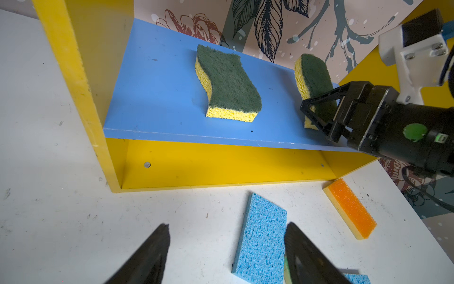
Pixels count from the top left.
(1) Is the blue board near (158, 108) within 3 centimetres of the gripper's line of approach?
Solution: no
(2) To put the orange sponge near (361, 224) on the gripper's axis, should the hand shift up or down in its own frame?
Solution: down
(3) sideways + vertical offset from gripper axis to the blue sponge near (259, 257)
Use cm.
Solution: right 5.2 centimetres and down 17.3 centimetres
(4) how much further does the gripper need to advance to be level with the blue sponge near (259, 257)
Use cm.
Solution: approximately 7.9 centimetres
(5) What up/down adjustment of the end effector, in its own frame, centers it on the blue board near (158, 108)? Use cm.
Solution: up 4.0 centimetres
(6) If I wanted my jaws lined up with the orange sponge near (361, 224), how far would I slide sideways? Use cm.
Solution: right 30.5 centimetres
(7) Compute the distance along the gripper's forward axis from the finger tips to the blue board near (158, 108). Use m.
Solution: approximately 0.099 metres
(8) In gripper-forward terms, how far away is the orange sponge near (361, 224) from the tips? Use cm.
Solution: approximately 17.2 centimetres
